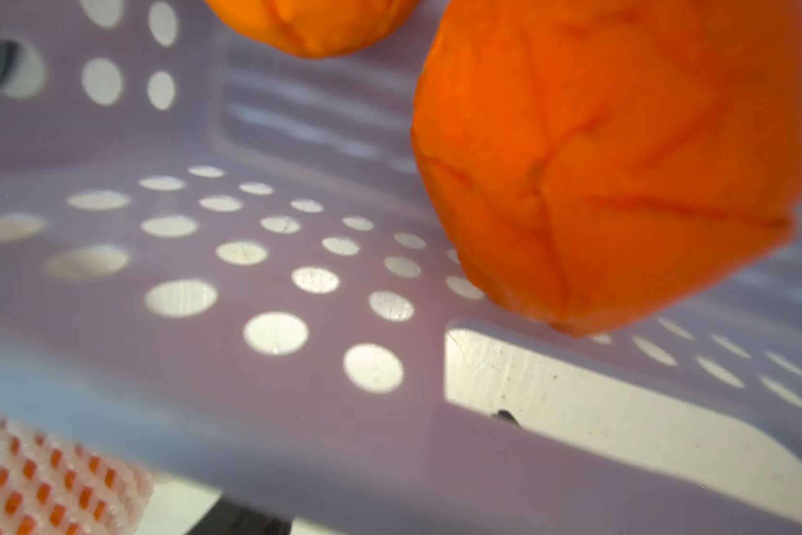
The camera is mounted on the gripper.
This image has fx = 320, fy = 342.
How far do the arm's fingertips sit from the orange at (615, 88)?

It's 9.2 cm.

